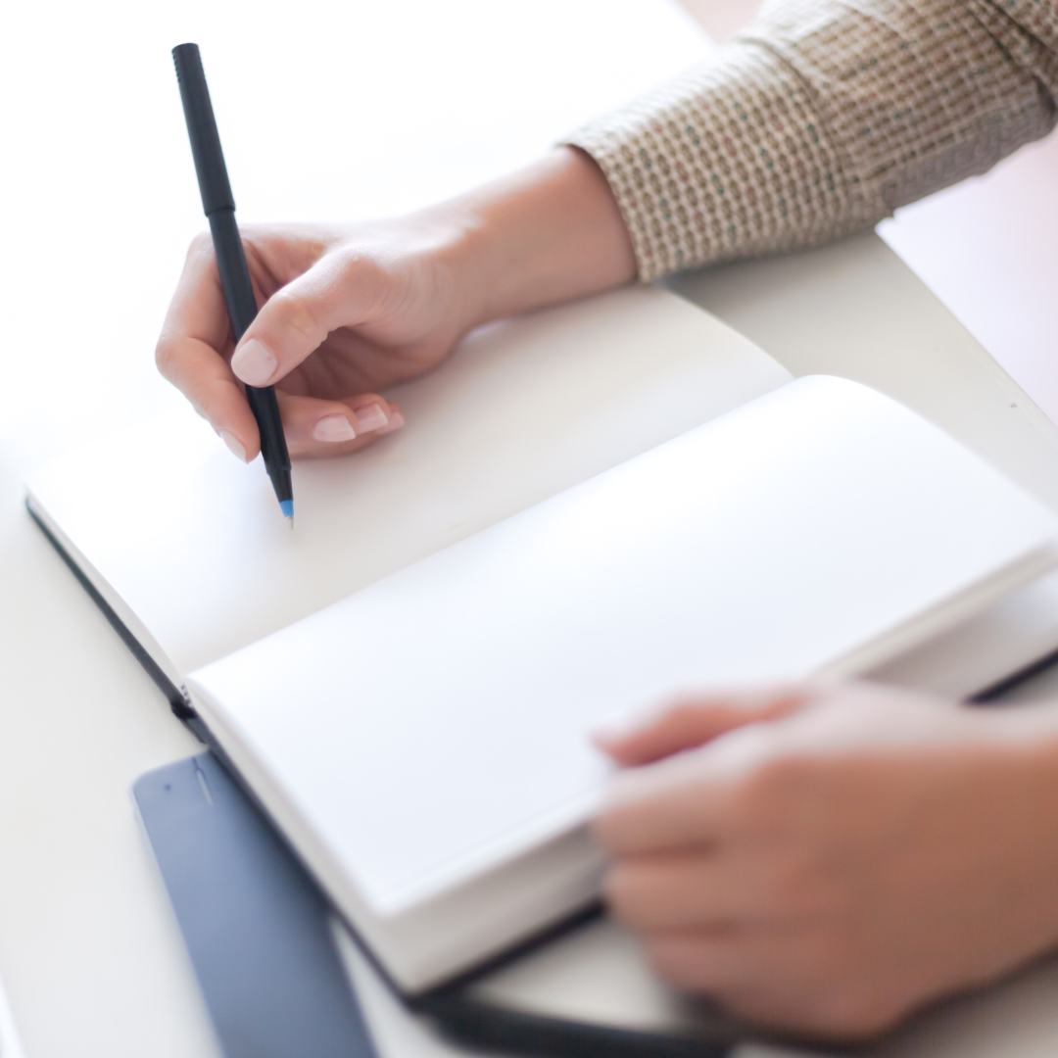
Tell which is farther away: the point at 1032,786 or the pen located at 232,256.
the pen located at 232,256
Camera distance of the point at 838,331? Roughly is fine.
42 cm
